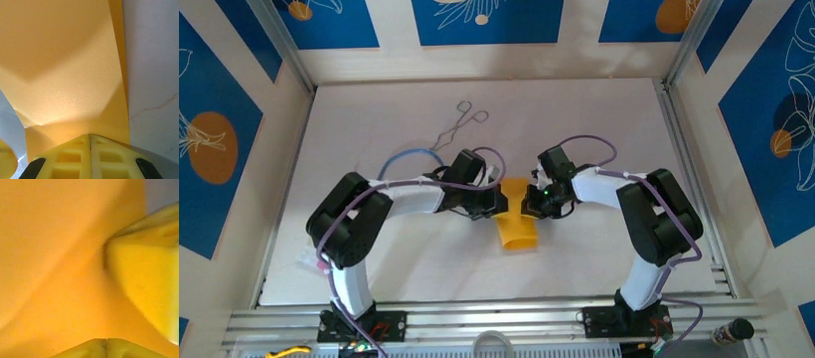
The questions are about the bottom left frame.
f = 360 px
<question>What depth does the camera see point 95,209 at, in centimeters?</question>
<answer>12.4 centimeters</answer>
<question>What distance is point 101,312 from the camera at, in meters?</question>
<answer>0.145 meters</answer>
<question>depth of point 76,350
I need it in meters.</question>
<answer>0.086 meters</answer>
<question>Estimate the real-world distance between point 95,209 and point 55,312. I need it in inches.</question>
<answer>1.5 inches</answer>
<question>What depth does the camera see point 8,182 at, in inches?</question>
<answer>3.8 inches</answer>
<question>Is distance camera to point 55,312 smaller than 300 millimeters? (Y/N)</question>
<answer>Y</answer>
